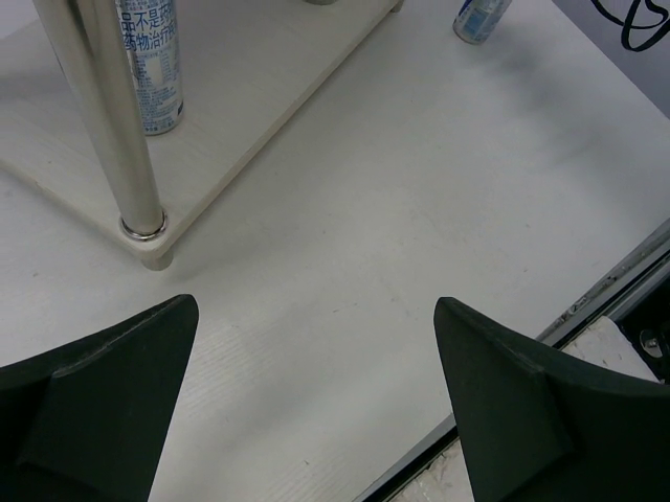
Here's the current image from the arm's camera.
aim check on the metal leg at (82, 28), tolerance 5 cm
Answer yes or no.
no
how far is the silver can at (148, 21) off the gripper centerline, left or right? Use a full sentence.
The side offset from the fingertips to the silver can at (148, 21) works out to 9.5 cm to the left.
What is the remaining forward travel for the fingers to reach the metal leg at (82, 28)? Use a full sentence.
To be level with the metal leg at (82, 28), the gripper must still advance 5.8 cm.
